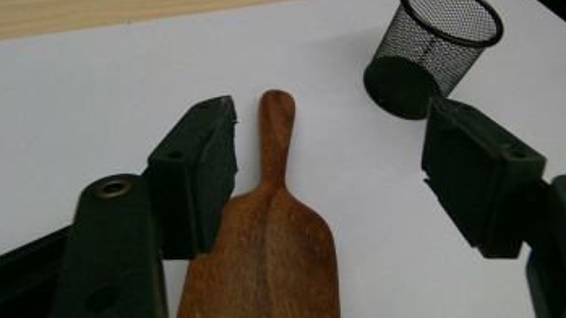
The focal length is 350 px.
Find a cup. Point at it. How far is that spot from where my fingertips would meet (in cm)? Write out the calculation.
Where the fingertips would meet: at (339, 129), depth ~ 11.2 cm
Cup: at (435, 51), depth ~ 27.5 cm
Ahead = object depth - fingertip depth = 27.5 - 11.2 = 16.3 cm
Right of the fingertips ~ 9.0 cm
Down from the fingertips ~ -5.9 cm
Total distance = sqrt(ahead**2 + right**2 + down**2) = sqrt(16.3**2 + 9.0**2 + (-5.9)**2) = 19.5 cm
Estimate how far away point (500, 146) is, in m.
0.079
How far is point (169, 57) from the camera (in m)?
0.317
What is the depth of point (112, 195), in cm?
6.6
